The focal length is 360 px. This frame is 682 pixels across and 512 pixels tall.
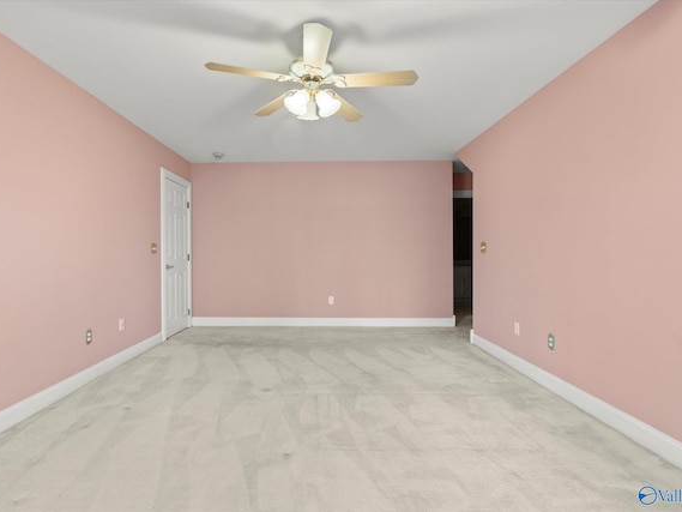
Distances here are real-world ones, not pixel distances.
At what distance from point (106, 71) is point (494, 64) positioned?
9.65 feet

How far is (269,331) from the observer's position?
5103mm

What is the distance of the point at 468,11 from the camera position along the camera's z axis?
6.97 feet

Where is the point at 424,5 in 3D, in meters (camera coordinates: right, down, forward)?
(0.47, -1.42, 2.07)

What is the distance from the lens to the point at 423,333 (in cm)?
499

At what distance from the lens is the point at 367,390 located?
2893mm

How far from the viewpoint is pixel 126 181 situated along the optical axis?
370cm

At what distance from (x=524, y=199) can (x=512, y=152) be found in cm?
53

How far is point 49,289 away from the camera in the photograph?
8.57 ft

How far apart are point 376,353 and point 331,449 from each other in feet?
6.71

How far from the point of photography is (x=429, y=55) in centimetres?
259

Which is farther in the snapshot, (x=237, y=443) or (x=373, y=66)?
(x=373, y=66)

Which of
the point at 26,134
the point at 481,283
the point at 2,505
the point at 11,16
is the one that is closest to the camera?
the point at 2,505

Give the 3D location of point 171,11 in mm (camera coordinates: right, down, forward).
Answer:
(-986, -1423, 2064)

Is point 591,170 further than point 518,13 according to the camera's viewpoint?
Yes

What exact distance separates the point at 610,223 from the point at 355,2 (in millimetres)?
2087

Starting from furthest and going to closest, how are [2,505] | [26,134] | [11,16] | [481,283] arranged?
[481,283], [26,134], [11,16], [2,505]

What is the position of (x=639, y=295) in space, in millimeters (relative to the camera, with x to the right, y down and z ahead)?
(1745, 232, 2188)

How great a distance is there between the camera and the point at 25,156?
7.89 ft

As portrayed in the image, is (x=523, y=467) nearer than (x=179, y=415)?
Yes

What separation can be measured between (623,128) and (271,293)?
4488 mm

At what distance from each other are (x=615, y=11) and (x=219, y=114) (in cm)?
313

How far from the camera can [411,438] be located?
2.16 meters
